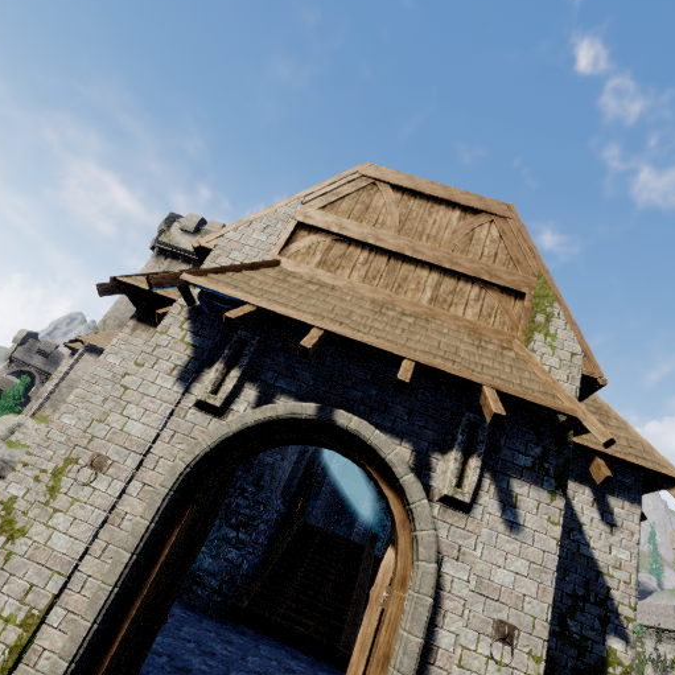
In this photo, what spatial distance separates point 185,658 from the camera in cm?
739

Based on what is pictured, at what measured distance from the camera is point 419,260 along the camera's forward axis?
738 centimetres

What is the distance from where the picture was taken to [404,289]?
716 cm

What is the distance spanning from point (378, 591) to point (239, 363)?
11.9ft

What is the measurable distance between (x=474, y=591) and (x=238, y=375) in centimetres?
415

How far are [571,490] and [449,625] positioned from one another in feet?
16.2

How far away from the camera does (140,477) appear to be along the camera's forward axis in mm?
5691

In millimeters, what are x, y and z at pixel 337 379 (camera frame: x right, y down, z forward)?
(23, 624, 6317)

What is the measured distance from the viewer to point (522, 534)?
5208mm

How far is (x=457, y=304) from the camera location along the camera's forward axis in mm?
7004

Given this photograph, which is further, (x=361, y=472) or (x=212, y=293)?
(x=361, y=472)

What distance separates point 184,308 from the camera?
689 centimetres

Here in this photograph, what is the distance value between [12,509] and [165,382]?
4920 mm

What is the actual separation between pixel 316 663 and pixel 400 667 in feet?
26.1

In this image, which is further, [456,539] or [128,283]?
[128,283]

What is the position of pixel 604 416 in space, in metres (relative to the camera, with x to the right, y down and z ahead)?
(6.14, 1.81, 9.28)

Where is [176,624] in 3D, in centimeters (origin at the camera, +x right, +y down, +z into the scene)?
(-339, 609, 923)

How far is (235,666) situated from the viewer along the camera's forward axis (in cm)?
802

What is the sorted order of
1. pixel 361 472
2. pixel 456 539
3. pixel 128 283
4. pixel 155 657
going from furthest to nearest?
pixel 361 472, pixel 128 283, pixel 155 657, pixel 456 539

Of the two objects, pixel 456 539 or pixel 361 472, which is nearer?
pixel 456 539

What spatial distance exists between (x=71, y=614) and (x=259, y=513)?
8.29m

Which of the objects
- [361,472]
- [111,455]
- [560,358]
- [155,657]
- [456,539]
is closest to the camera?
[456,539]

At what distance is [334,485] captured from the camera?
109ft
